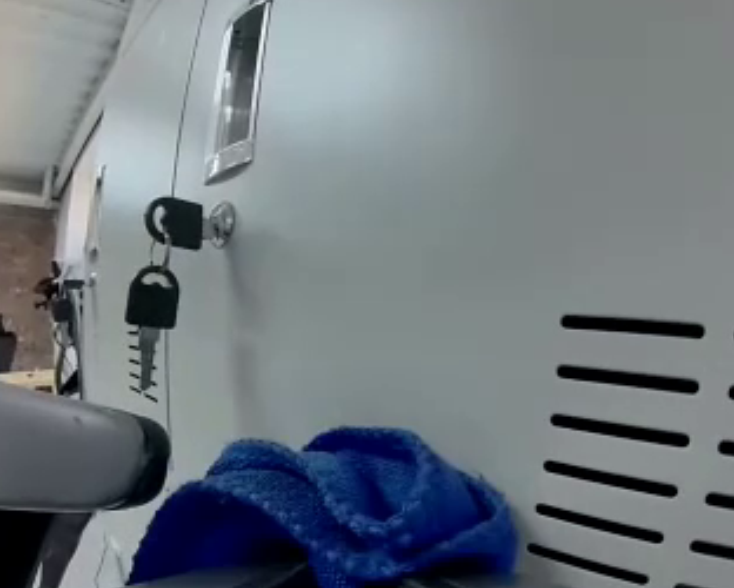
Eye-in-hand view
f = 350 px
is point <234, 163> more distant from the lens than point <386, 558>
yes

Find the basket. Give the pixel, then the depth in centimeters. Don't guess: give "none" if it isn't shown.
none

